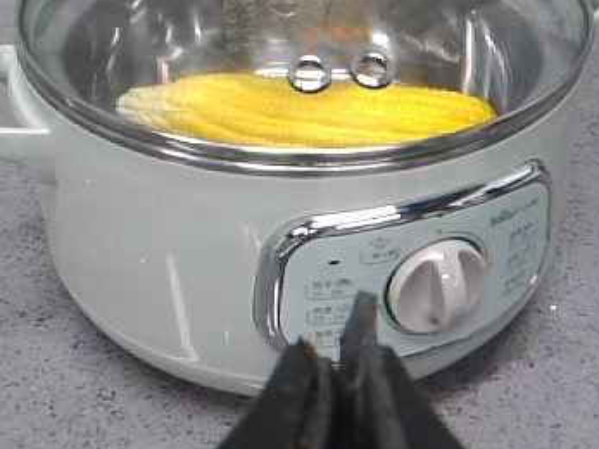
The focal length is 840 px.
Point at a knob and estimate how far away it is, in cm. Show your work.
Position in the image: (435, 287)
Opposite edges: (399, 323), (474, 247)
Size in the image = √((474 − 399)² + (323 − 247)²) = 107 px
Actual size ≈ 3.8 cm
Depth = focal length × actual size / size in the image = 840 × 3.8 / 107 = 29.8 cm
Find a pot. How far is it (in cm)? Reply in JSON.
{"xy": [213, 252], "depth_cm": 29.2}
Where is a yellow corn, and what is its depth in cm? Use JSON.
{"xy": [247, 109], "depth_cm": 38.3}
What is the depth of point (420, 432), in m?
0.087
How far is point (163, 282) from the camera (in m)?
0.309
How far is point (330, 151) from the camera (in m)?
0.272
